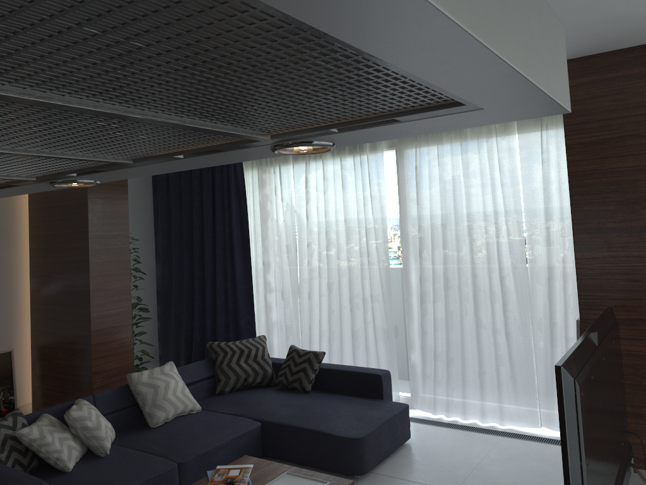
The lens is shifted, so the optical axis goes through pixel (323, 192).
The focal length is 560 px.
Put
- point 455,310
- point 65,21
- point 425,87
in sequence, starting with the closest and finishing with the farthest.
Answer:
point 65,21 < point 425,87 < point 455,310

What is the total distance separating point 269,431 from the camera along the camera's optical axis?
4.26m

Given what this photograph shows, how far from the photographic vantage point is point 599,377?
6.61 ft

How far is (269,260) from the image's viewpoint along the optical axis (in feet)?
20.4

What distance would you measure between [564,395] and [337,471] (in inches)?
106

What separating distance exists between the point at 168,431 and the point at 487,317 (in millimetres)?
2741

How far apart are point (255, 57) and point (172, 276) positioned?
23.3 ft

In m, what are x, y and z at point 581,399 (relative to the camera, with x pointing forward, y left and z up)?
(1.71, -0.79, -0.63)

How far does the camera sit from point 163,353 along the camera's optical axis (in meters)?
7.02

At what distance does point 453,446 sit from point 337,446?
1023mm

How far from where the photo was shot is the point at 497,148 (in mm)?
4739

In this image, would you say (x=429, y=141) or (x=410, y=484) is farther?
(x=429, y=141)

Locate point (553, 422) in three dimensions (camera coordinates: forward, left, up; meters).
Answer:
(4.47, -1.85, -1.84)

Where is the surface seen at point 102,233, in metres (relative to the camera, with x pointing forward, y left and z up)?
(5.37, 2.12, -0.40)

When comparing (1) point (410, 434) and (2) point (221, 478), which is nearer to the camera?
(2) point (221, 478)

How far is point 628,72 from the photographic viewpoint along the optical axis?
276 centimetres

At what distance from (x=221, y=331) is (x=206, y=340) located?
9.7 inches

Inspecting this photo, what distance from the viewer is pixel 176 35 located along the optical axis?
20cm

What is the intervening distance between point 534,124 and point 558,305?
4.90 feet

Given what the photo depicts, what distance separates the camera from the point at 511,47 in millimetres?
254

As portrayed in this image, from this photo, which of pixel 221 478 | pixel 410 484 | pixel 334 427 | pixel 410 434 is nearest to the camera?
pixel 221 478

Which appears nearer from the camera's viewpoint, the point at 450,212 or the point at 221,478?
the point at 221,478

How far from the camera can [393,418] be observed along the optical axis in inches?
167
